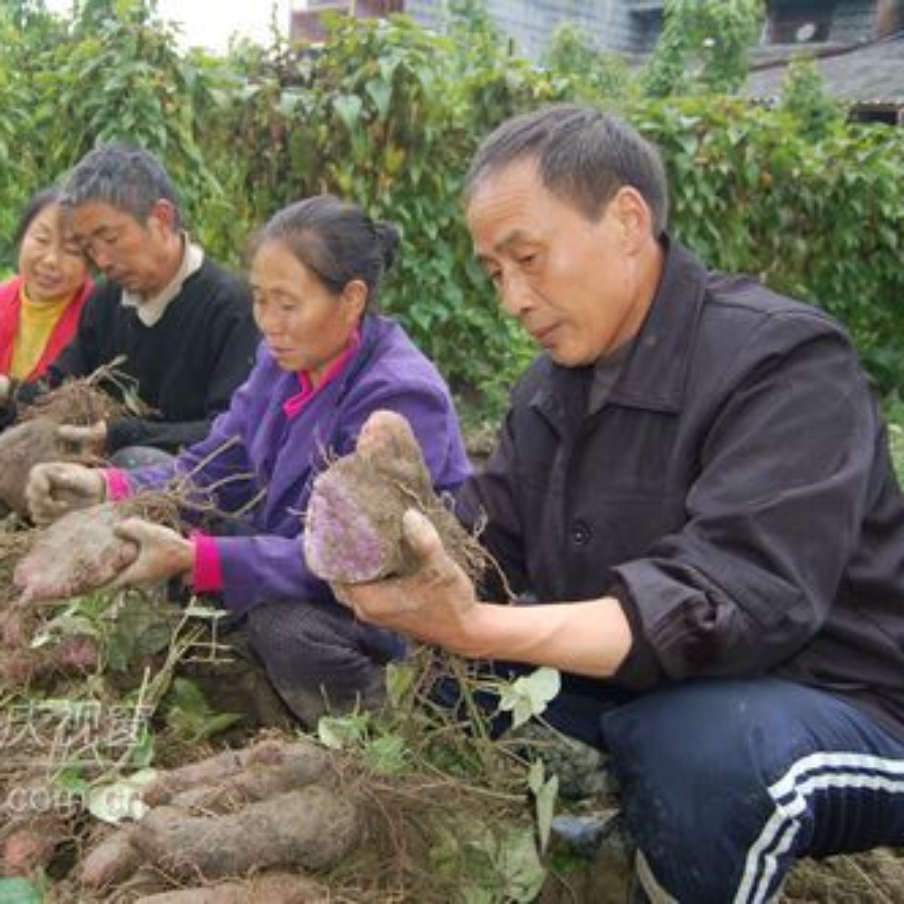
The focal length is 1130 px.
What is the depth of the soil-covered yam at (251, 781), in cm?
172.5
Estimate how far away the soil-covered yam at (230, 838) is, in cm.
159.5
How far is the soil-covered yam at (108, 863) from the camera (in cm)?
162.2
